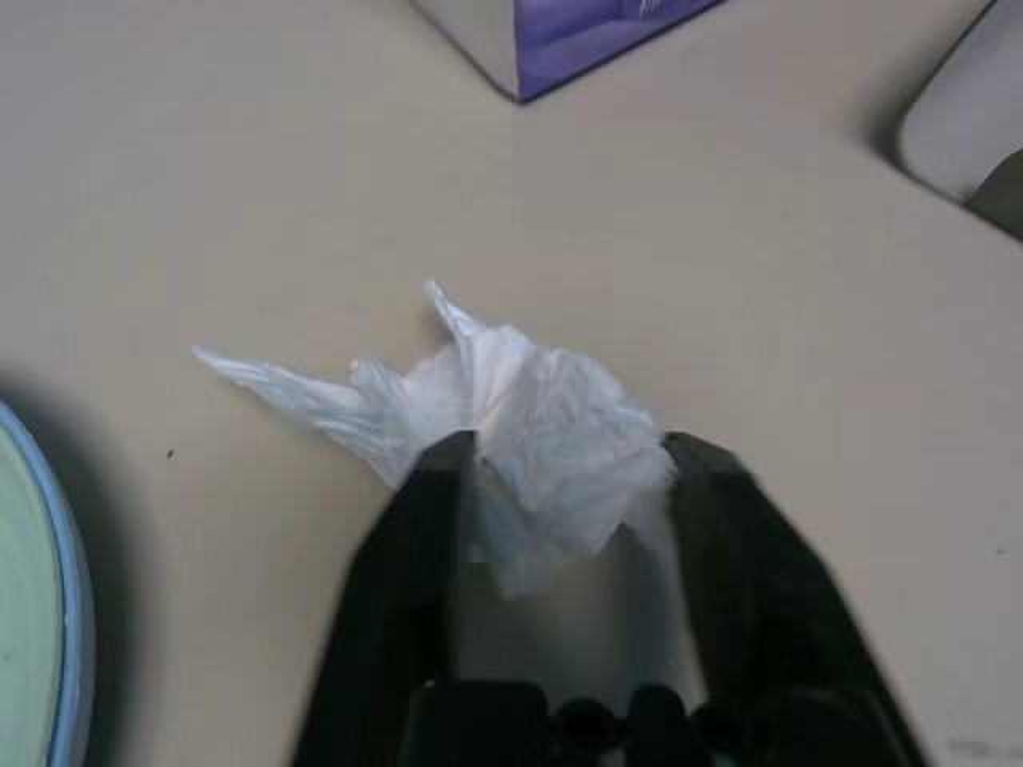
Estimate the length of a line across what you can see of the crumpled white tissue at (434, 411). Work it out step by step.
Actual size ≈ 4.2 cm
Edges: (382, 480), (501, 326)
Apparent size = √((501 − 382)² + (480 − 326)²) = 195 px
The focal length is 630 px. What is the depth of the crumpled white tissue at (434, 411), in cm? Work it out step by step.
Distance = focal length × actual size / apparent size = 630 × 4.2 / 195 = 13.6 cm
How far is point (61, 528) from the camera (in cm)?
12.0
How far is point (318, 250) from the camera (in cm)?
17.4
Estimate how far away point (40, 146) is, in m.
0.202
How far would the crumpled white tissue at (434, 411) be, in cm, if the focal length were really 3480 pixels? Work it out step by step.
Distance = focal length × actual size / apparent size = 3480 × 4.2 / 195 = 75.0 cm
